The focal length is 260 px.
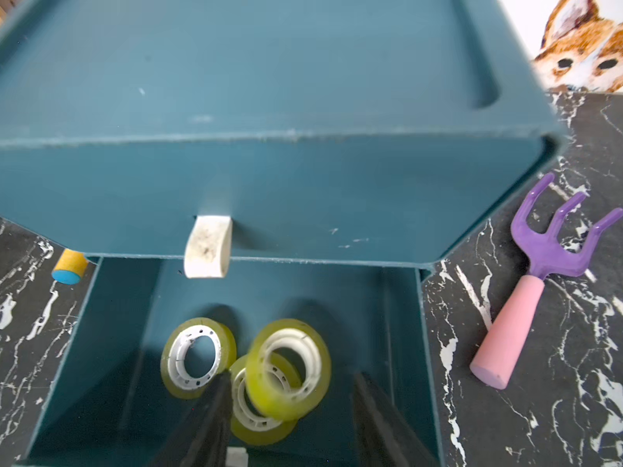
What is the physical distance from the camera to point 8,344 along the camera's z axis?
0.863ft

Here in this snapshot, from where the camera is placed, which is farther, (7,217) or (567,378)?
(567,378)

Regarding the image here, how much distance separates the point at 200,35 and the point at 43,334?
354 millimetres

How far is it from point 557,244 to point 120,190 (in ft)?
1.20

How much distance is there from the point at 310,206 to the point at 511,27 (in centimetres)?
7.1

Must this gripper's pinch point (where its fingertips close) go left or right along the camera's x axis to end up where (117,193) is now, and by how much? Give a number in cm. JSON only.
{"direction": "left", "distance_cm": 5.9}

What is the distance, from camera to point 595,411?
22.9cm

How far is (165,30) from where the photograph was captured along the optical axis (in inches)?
3.82

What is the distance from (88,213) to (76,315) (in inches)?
10.67

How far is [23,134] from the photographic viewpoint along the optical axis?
69 millimetres

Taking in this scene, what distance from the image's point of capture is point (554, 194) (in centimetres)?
31.3

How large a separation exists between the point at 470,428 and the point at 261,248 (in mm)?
237

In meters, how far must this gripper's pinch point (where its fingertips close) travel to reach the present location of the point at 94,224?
0.10

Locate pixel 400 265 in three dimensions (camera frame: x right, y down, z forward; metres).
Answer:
(0.040, 0.013, 0.121)

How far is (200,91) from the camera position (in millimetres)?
78

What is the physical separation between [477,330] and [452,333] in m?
0.02

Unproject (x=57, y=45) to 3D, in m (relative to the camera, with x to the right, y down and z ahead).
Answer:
(-0.101, -0.070, 0.098)

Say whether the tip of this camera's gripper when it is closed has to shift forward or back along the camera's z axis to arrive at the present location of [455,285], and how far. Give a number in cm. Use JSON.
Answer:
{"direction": "forward", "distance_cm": 17.9}

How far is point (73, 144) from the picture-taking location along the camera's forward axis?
0.07 m

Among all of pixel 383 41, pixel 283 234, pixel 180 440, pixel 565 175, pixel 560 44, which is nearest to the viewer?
pixel 180 440

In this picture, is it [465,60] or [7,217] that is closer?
[465,60]

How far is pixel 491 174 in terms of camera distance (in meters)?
0.07

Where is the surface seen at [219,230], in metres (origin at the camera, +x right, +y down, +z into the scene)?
(-0.033, -0.001, 0.092)

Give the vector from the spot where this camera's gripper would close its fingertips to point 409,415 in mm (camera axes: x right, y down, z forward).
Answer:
(72, 64, 87)

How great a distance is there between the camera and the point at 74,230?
0.349 feet

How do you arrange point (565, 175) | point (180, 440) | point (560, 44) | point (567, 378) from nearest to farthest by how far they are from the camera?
point (180, 440)
point (567, 378)
point (565, 175)
point (560, 44)

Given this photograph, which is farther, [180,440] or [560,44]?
[560,44]
